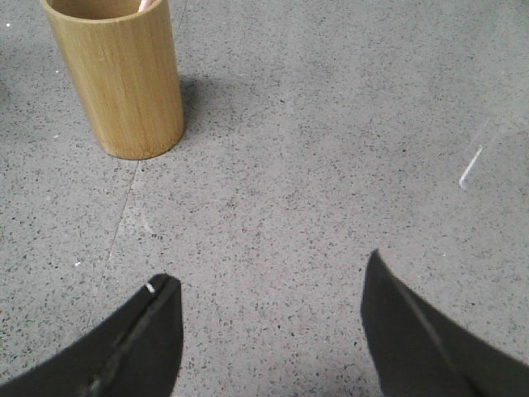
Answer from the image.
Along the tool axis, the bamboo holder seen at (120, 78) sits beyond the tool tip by 19.6 centimeters.
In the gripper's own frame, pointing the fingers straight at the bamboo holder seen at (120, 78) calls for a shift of 10.3 centimeters to the left and 4.2 centimeters up.
